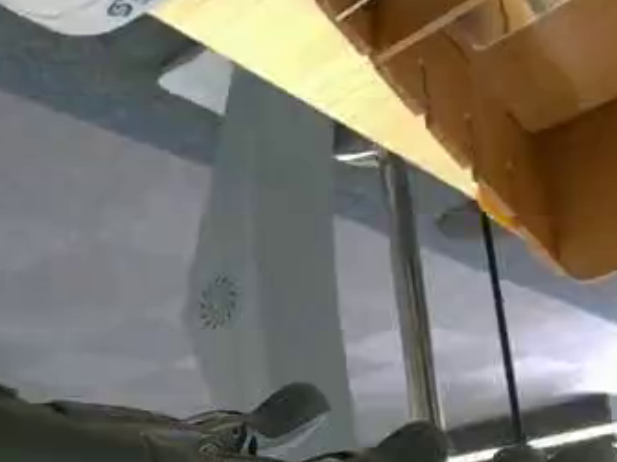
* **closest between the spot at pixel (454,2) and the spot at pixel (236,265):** The spot at pixel (454,2)
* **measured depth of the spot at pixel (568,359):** 432 cm
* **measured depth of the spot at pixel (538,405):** 541 cm
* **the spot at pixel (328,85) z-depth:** 40 cm
